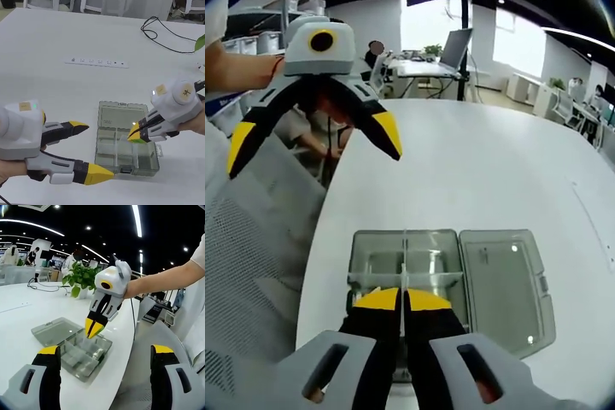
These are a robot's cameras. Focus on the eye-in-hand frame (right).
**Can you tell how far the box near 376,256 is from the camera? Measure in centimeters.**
Estimated at 22.3 centimeters.

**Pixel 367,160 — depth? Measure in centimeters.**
Pixel 367,160 sits about 35.7 centimeters away.

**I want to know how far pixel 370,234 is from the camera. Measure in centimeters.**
It's 19.6 centimeters away.

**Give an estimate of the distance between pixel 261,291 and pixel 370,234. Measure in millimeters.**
~173 millimeters

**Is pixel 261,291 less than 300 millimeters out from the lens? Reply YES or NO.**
YES

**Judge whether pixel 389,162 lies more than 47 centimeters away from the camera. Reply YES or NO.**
NO

